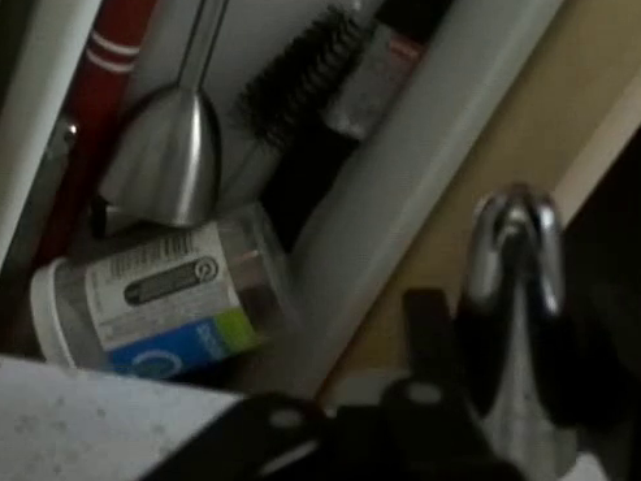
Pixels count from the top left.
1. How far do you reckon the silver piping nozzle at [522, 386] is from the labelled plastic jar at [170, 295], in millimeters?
168 mm.
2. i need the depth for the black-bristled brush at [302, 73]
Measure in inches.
12 in.
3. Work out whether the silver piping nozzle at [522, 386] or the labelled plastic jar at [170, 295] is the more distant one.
The labelled plastic jar.
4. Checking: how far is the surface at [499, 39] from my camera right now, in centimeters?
28 cm.
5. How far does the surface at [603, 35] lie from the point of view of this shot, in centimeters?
26 cm.
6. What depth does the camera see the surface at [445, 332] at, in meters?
0.15 m.
